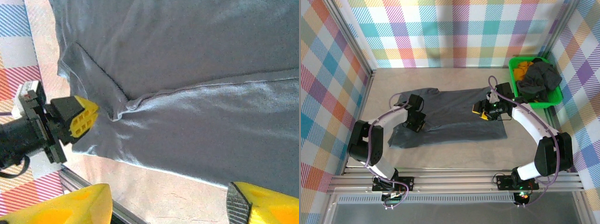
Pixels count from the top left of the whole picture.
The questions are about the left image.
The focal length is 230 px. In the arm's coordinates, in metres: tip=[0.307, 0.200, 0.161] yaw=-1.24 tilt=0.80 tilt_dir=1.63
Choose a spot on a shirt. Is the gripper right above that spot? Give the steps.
Shirt: at (227, 130)
Going straight down, the gripper lands at: (292, 114)
Offset right in the image ≈ -0.063 m
Offset up in the image ≈ -0.031 m
Image right, in the arm's axes = (cos(yaw), sin(yaw)) = (cos(-1.24), sin(-1.24)) = (0.325, -0.946)
Image up, in the arm's axes = (-sin(yaw), cos(yaw)) = (0.946, 0.325)
Move = offset right × image right + offset up × image up = -0.063 × (0.325, -0.946) + (-0.031) × (0.946, 0.325) = (-0.050, 0.050) m
New position = tip + move = (0.307, 0.200) + (-0.050, 0.050) = (0.257, 0.250) m
Length of the move = √((-0.050)² + 0.050²) = 0.071 m
Lined up (within 0.02 m)? 0.071 ≥ 0.02, so no
